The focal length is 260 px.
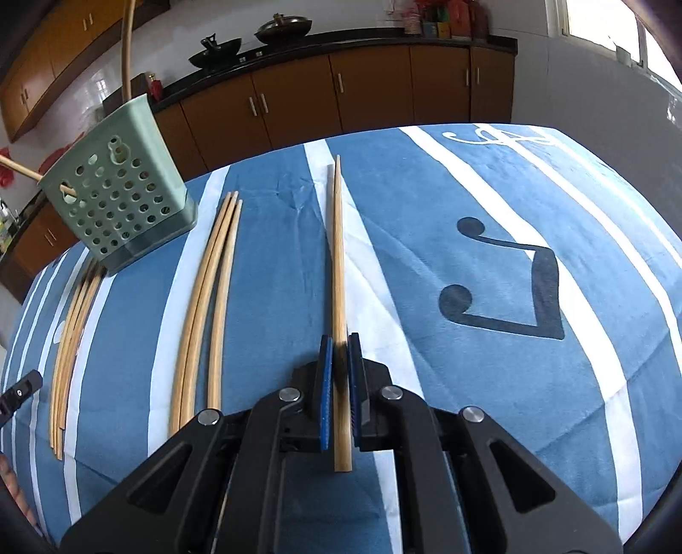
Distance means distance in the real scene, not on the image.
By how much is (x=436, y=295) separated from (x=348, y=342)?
2.38 inches

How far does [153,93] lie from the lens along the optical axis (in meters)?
1.09

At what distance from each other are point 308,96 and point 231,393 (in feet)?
4.38

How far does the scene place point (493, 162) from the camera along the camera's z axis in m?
0.24

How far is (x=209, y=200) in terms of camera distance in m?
0.26

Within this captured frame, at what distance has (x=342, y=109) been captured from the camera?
1.15 metres

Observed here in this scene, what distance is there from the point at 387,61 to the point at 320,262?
52.84 inches

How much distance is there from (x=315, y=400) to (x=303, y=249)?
122 millimetres

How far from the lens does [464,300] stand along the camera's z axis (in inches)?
5.44

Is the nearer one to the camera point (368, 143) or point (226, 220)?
point (226, 220)

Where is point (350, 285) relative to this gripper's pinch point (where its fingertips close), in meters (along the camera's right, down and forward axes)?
(0.004, -0.032, 0.028)

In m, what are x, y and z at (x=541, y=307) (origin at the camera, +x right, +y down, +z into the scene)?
(0.121, 0.018, 0.125)

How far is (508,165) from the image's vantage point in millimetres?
232

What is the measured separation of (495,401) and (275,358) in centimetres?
11.4

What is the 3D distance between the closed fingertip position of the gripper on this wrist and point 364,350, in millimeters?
11

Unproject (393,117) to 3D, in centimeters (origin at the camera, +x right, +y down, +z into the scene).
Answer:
(28.4, -86.1, 121.7)

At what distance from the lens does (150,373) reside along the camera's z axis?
133 mm

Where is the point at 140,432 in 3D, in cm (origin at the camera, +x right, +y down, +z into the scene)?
(-12.6, 9.7, 10.6)

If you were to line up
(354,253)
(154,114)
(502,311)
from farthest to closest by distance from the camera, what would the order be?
(154,114) > (354,253) > (502,311)

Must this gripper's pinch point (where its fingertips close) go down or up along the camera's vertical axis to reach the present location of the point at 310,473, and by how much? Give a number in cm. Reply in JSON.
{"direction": "down", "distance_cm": 5.1}

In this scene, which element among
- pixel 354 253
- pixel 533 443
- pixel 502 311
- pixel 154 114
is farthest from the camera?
pixel 154 114

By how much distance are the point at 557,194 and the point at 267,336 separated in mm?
292

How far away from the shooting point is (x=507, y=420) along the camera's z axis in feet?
0.30

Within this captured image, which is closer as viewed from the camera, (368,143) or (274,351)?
(274,351)

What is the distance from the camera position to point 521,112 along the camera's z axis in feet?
3.70

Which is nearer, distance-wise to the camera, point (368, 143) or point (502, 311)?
point (502, 311)

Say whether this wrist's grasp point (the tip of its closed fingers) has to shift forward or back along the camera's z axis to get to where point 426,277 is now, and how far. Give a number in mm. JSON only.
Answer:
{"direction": "forward", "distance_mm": 23}
